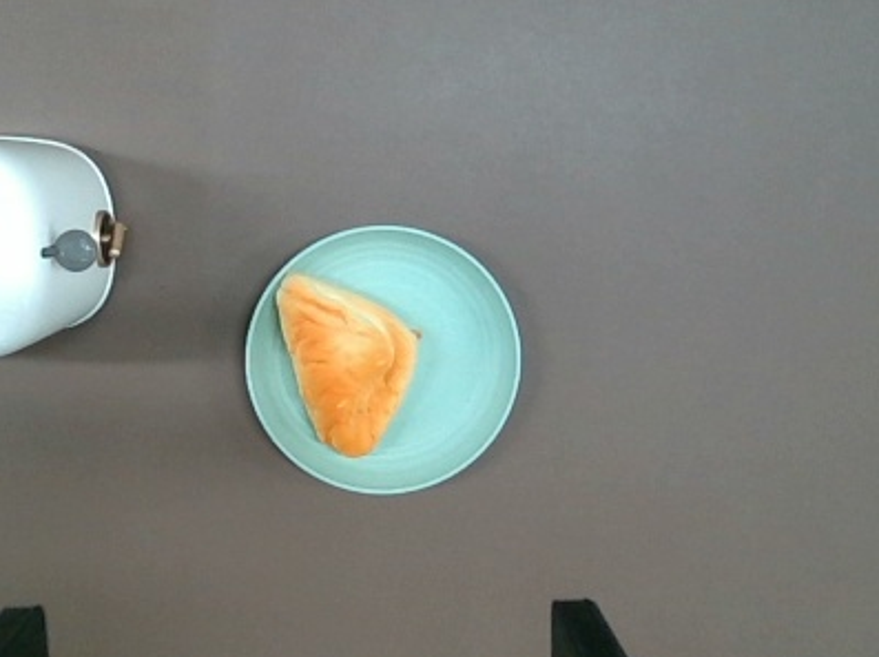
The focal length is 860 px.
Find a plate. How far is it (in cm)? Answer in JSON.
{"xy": [408, 268], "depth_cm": 62.2}
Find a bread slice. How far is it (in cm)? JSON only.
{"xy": [355, 355], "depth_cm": 59.1}
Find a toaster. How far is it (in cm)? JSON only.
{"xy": [5, 266], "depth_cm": 46.9}
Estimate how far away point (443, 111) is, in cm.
61.3
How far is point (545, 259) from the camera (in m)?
0.629
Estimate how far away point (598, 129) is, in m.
0.615
